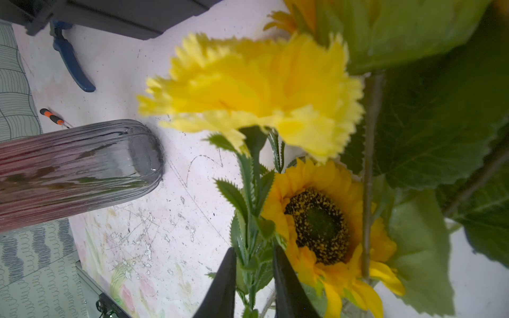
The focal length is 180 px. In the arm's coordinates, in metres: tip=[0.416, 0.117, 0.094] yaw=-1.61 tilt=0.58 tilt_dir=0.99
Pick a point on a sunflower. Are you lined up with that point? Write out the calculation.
Sunflower: pixel (313, 203)
Going straight down, the gripper lands at: (294, 201)
Error right in the image ≈ 0.020 m
Error up in the image ≈ 0.015 m
Image right, in the arm's axes = (cos(yaw), sin(yaw)) = (cos(-1.61), sin(-1.61)) = (-0.039, -0.999)
Image up, in the arm's axes = (-sin(yaw), cos(yaw)) = (0.999, -0.039)
Move = error right * image right + error up * image up = 0.020 * (-0.039, -0.999) + 0.015 * (0.999, -0.039) = (0.014, -0.021) m
Target = tip + move = (0.416, 0.117) + (0.014, -0.021) = (0.430, 0.096) m
Distance to move = sqrt(0.014^2 + (-0.021)^2) = 0.025 m
Lined up (within 0.02 m)? 0.025 >= 0.02, so no
